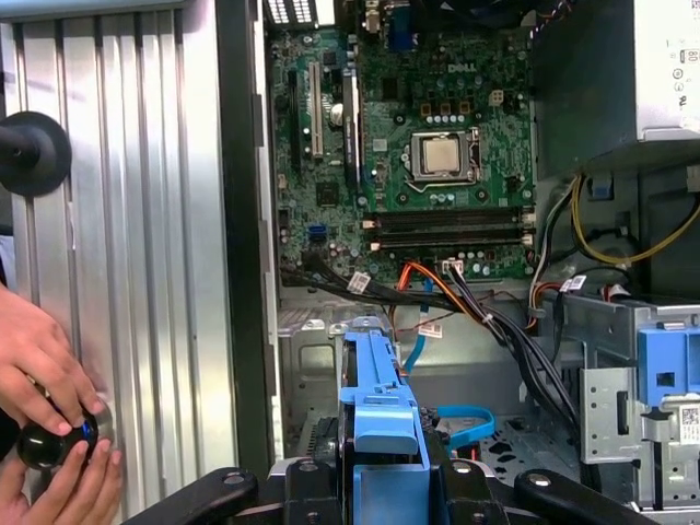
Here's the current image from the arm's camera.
Q1. From where the camera stands, is pixel (370, 296) or pixel (331, 167) closer?
A1. Pixel (370, 296)

Q2. How far into the scene is pixel (657, 248), counting from the camera, in mm?
A2. 354mm

Q3. How far away does pixel (364, 436) sit from the point where this was shot, in mm?
A3. 112mm

Q4. What's the depth to pixel (220, 424), in mm?
A4. 436mm

Q5. What distance is pixel (94, 334) from the camera at, in mm?
A5. 437mm

Q6. Find the distance between pixel (370, 296) and pixel (94, 334). Use mm.
A6. 291mm

